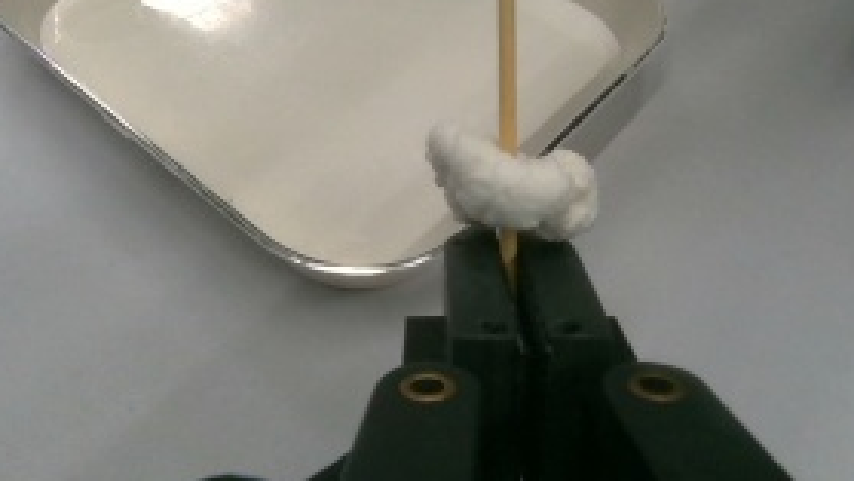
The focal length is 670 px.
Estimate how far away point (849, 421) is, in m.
0.150
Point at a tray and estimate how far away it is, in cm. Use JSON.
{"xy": [255, 7], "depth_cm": 20.1}
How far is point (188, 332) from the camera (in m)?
0.142
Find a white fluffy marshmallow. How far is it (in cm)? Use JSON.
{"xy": [531, 194], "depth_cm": 7.8}
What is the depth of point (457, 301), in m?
0.079
